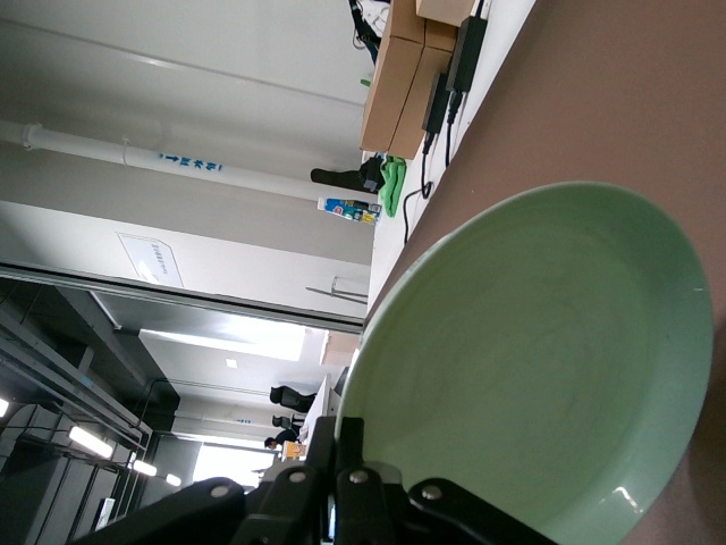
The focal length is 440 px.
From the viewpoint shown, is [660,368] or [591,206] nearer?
[591,206]

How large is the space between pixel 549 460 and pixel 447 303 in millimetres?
98

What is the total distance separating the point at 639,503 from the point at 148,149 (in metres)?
3.141

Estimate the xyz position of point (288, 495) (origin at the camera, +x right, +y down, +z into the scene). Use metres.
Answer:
(-0.019, 0.054, 0.109)

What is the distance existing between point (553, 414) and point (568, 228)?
3.36 inches

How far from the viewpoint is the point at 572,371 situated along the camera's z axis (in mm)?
189

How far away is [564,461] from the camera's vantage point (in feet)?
0.655

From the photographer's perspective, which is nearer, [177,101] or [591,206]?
[591,206]

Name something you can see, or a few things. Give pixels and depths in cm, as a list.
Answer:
- green plate (533, 375): 18.6 cm

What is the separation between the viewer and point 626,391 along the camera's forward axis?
195mm

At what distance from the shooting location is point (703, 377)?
18.3cm

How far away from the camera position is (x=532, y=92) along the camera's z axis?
1.471ft

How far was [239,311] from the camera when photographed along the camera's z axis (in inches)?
48.42

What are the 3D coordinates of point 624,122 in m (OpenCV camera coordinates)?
(0.175, -0.105, 0.296)

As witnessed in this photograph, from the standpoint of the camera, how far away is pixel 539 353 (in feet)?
0.604

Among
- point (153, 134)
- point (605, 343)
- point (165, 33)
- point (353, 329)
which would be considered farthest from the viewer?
point (153, 134)

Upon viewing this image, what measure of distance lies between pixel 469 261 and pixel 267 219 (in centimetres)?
263.4

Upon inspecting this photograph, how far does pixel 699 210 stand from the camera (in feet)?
0.740
